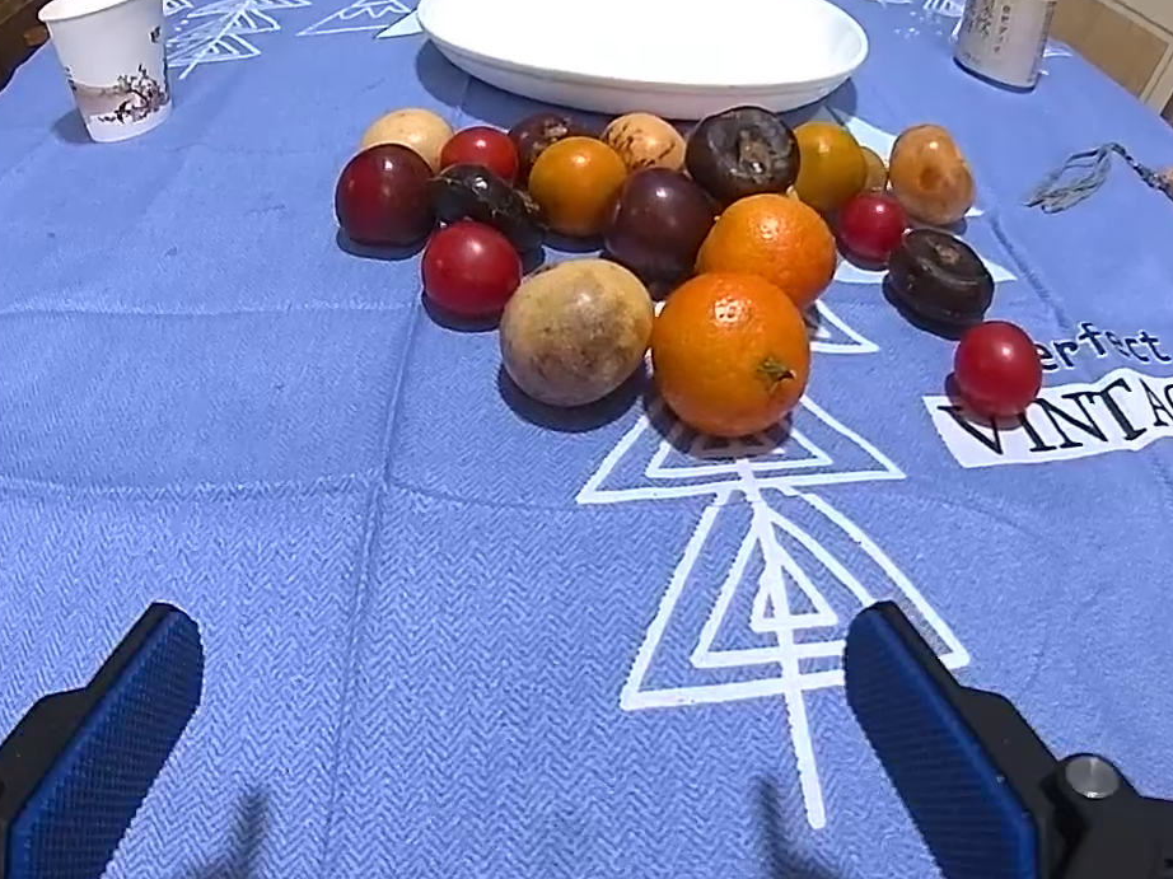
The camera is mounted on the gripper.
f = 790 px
Of the paper cup located at x=104, y=57 and the tan round fruit located at x=575, y=333, the one nearer the lens is the tan round fruit.
The image puts the empty white oval plate located at x=643, y=34 at a depth of 442 mm.
The true width of the tan round fruit located at x=575, y=333 is 42 mm.
